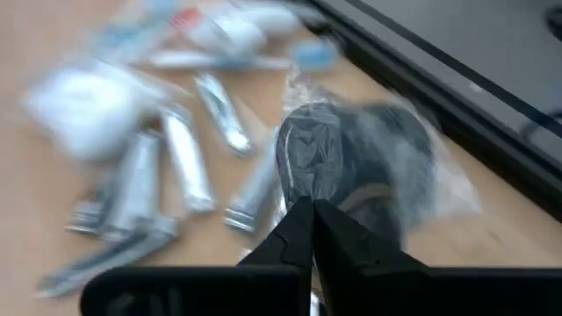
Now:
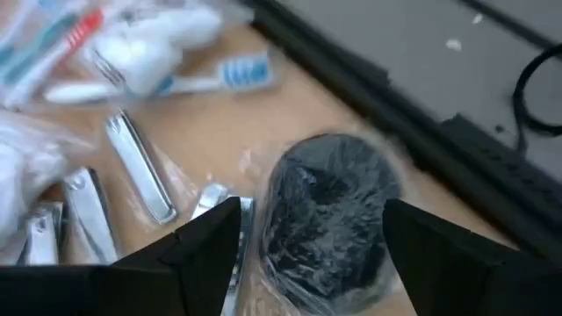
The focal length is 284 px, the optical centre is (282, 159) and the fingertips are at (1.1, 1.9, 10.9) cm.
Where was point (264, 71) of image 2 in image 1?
[327, 58]
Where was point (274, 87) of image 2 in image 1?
[332, 71]
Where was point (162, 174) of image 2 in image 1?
[242, 118]
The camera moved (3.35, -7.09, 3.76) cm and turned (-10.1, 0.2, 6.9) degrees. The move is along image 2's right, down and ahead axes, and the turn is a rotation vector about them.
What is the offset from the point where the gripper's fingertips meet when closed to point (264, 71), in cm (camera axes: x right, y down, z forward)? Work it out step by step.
Same point in image 1: (327, 58)
Lens distortion: small
Without the rotation = (327, 58) rotated by (10.1, -0.2, -6.9) degrees = (313, -8)
Shift in y = -8 - 71 = -79 px
Pixels from centre = -8 - 159 = -167 px
Depth = (focal length * move down - pixels from centre * move ahead) / shift = (284 * (-7.09) - (-167) * 3.76) / (-79) = (-2013.56 - (-627.92)) / (-79) = -1385.64 / (-79) = 17.5 cm
Right of the camera = (x - centre x) * depth / focal length = (264 - 282) * 17.5 / 284 = -1.1 cm
Down from the camera = (y - centre y) * depth / focal length = (71 - 159) * 17.5 / 284 = -5.4 cm
From the fingertips = (right, down, depth) - fingertips = (-1.1, -5.4, 17.5) - (1.1, 1.9, 10.9) = (-2.2, -7.3, 6.6) cm
Between the fingers? no
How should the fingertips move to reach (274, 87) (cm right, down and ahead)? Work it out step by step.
Same point in image 1: (332, 71)
Lens distortion: small
Without the rotation = (332, 71) rotated by (10.1, -0.2, -6.9) degrees = (320, 7)
Shift in y = 7 - 87 = -80 px
Pixels from centre = 7 - 159 = -152 px
Depth = (focal length * move down - pixels from centre * move ahead) / shift = (284 * (-7.09) - (-152) * 3.76) / (-80) = (-2013.56 - (-571.52)) / (-80) = -1442.04 / (-80) = 18.0 cm
Right of the camera = (x - centre x) * depth / focal length = (274 - 282) * 18.0 / 284 = -0.5 cm
Down from the camera = (y - centre y) * depth / focal length = (87 - 159) * 18.0 / 284 = -4.6 cm
From the fingertips = (right, down, depth) - fingertips = (-0.5, -4.6, 18.0) - (1.1, 1.9, 10.9) = (-1.6, -6.5, 7.1) cm
Between the fingers? no
